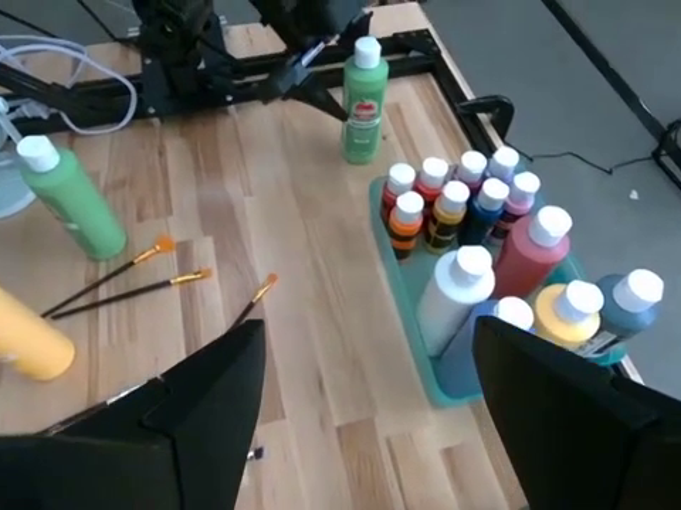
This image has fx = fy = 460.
How far does the camera sit from the spot at pixel x=578, y=296, in metres? Use a full sentence.
From the lens, the spot at pixel x=578, y=296 is about 0.337 metres away.
If I'm looking through this camera, how far away is the spot at pixel x=50, y=228, in metres? Use a full sentence.
The spot at pixel x=50, y=228 lies at roughly 0.548 metres from the camera.
Let me know the depth of the spot at pixel x=541, y=29. Measure in metres. Use a full sentence.
From the lens, the spot at pixel x=541, y=29 is about 2.181 metres away.
